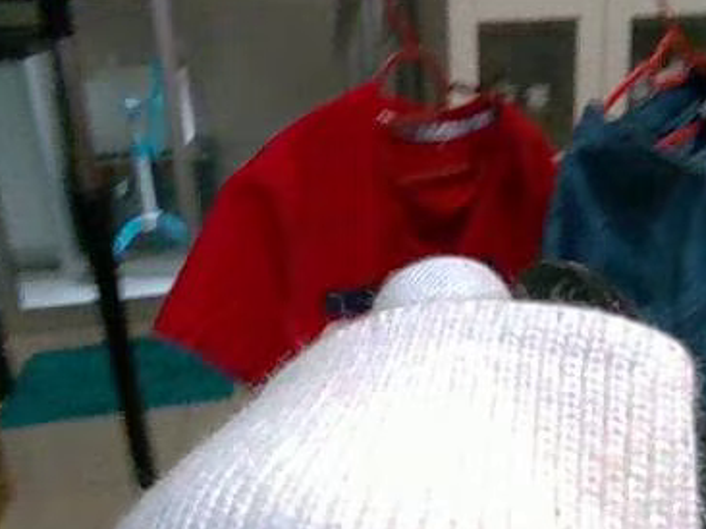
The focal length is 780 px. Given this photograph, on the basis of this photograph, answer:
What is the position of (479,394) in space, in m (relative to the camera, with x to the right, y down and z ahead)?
(0.010, 0.010, 0.060)

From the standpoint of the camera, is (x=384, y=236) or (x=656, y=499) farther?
(x=384, y=236)

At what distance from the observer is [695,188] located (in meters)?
0.581

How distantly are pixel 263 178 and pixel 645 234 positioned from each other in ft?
0.937

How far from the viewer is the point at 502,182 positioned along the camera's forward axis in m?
0.655

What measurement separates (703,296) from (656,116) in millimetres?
173

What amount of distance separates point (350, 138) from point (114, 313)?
0.286 metres

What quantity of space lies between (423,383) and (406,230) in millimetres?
569

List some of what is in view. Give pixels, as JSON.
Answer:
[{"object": "white cloth", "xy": [429, 470]}]

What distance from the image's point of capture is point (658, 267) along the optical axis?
59.1 cm

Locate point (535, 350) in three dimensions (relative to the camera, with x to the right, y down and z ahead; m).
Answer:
(0.015, 0.007, 0.063)

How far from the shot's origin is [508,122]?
0.653 m

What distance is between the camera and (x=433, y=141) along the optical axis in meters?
0.629

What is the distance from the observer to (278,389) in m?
0.069

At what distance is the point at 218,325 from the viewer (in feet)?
1.858

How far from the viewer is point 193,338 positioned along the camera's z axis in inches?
22.12

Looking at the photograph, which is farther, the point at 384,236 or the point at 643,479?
the point at 384,236
